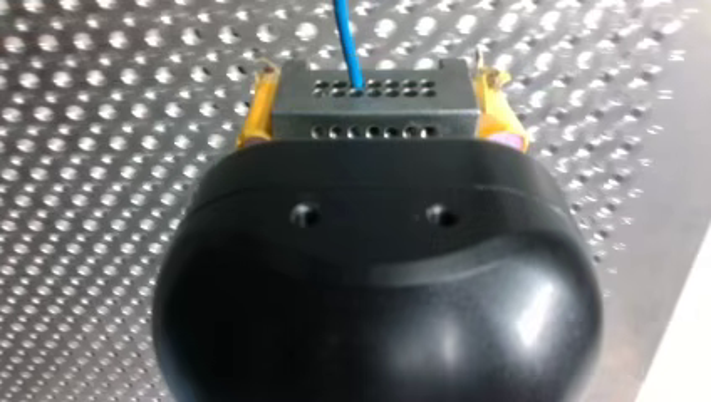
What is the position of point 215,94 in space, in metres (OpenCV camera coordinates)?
(-0.074, -0.060, 0.269)

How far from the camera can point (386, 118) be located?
117 millimetres

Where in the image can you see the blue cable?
[346,39]

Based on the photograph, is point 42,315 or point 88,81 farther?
point 42,315

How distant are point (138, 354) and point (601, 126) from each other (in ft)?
1.079

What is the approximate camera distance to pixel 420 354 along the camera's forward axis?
68mm

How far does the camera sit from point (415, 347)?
0.067 metres

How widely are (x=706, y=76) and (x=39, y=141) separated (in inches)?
14.06

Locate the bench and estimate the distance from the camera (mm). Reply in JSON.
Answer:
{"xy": [101, 168], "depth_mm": 293}

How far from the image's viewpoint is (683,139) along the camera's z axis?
0.261 metres

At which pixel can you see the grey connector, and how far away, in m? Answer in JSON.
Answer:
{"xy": [374, 114], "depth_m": 0.116}

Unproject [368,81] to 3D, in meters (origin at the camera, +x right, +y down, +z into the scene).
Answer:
(0.003, -0.031, 0.125)

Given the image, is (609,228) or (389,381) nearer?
(389,381)

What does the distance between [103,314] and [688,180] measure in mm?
366

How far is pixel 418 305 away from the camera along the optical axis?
0.068 m

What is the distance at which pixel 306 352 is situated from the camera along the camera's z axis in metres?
0.068

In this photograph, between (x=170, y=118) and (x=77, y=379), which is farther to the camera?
(x=77, y=379)

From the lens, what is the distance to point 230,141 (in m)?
0.280

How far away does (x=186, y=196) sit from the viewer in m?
0.298

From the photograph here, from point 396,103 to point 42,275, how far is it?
310 mm
